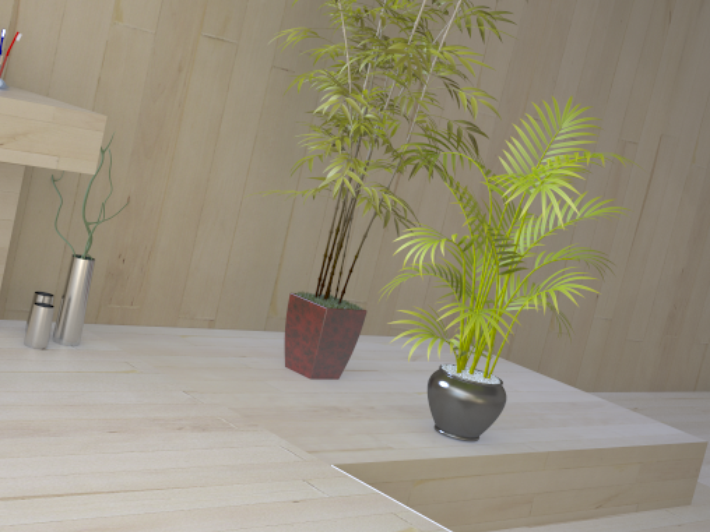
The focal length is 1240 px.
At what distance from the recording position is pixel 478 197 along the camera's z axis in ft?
18.6

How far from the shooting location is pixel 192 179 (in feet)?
14.9

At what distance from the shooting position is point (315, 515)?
2.97 meters

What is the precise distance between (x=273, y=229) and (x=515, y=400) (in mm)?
1149

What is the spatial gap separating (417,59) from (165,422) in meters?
1.48

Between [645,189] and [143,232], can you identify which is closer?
[143,232]

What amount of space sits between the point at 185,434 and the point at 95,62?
1437 millimetres

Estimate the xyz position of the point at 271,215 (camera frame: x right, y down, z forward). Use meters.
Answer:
(-0.33, -0.20, 4.84)

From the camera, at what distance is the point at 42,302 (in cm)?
401

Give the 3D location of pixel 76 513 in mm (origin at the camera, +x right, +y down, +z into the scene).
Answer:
(-594, 526, 2631)

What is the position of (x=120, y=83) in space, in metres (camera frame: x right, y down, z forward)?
(-0.80, -0.63, 4.21)

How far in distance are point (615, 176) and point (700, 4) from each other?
1.04 meters

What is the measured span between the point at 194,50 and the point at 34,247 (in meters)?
0.90

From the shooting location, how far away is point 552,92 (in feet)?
19.2

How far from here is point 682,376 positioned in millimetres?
7378

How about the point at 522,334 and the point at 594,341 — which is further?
the point at 594,341

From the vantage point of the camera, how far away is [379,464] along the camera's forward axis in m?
3.55

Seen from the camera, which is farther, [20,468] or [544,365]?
[544,365]

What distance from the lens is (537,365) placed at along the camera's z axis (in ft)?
20.8

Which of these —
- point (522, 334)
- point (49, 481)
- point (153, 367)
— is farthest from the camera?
point (522, 334)

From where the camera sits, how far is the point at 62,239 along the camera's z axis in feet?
13.8

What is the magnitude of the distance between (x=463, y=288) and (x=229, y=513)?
1356mm

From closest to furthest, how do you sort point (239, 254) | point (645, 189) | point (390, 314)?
point (239, 254)
point (390, 314)
point (645, 189)
